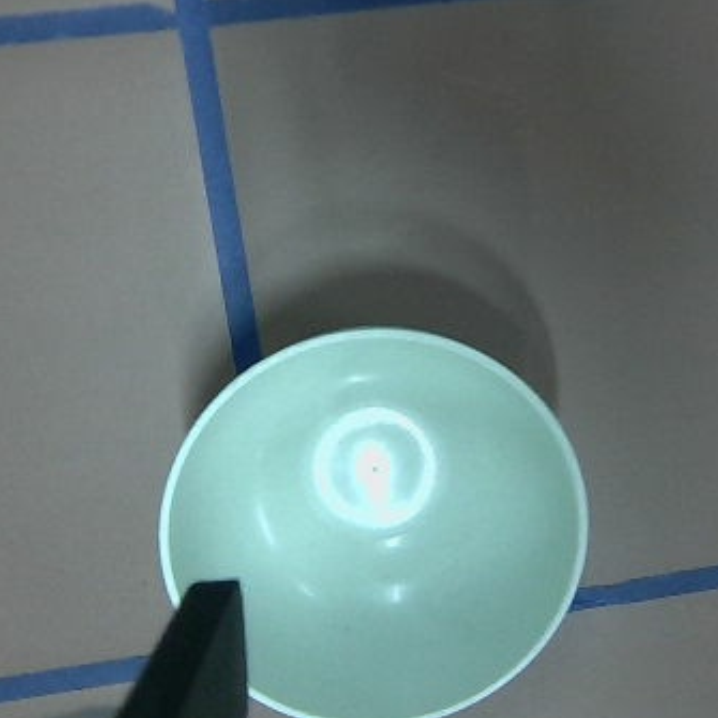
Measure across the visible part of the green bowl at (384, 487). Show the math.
Real size ≈ 13.4 cm
Edge pixels: (245, 370), (509, 678)
Apparent size = √((509 - 245)² + (678 - 370)²) = 406 px
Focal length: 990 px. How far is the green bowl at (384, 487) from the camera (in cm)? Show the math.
Distance = focal length · real size / apparent size = 990 · 13.4 / 406 = 32.7 cm
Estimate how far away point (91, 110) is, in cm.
33.6
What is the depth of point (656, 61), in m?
0.356
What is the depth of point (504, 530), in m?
0.352
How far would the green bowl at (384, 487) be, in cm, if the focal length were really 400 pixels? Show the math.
Distance = focal length · real size / apparent size = 400 · 13.4 / 406 = 13.2 cm
